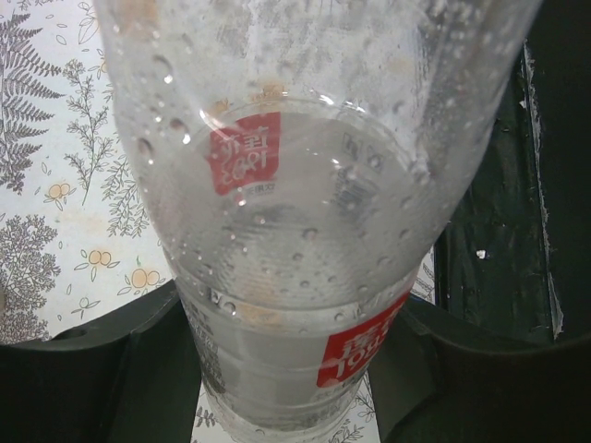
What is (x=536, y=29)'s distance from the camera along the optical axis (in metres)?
0.260

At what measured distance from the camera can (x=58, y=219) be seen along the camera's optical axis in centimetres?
26.0

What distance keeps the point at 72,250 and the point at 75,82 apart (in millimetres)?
134

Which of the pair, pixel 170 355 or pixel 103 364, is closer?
pixel 103 364

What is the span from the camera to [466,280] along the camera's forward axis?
0.233 metres

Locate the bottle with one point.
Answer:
(305, 212)

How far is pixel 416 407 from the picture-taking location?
8.1 centimetres

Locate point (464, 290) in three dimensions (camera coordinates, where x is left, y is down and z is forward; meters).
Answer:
(-0.114, 0.042, 0.231)

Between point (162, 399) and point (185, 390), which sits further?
point (185, 390)

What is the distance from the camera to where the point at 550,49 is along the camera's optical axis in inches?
10.10

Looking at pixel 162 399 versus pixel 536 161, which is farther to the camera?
pixel 536 161

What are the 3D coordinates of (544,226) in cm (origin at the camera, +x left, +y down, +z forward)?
(-16.6, 0.1, 23.2)

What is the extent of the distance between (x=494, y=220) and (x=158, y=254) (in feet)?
0.747

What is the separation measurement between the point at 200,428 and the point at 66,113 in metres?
0.249

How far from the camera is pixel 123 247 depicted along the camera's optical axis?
252mm

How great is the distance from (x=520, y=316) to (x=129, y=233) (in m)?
0.263

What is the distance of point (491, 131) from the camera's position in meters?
0.249

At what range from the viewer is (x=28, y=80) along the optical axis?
285 mm
